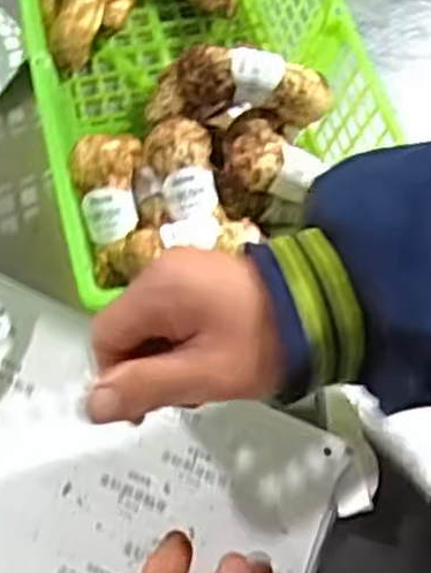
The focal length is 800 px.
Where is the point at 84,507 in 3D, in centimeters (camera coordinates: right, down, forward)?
(-7.9, 12.8, 49.6)

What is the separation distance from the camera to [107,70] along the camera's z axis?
23.59 inches

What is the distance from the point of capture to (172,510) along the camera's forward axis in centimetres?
50.5

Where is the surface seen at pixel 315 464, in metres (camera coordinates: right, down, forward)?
(0.058, 0.103, 0.513)

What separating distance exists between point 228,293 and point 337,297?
43mm

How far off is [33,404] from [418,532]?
0.815 ft

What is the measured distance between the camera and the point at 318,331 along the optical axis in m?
0.32

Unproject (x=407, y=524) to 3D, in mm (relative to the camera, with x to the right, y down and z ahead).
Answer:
(115, 141, 533)

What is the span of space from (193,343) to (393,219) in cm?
9.4

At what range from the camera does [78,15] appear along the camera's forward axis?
549 mm

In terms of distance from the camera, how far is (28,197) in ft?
1.86

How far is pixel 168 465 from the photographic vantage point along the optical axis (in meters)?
0.51

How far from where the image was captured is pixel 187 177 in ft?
1.58

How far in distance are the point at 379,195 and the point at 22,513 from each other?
0.30m

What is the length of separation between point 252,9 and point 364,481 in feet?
1.22

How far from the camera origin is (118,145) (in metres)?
0.48

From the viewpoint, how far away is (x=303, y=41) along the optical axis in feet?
1.88

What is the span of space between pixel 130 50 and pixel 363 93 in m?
0.19
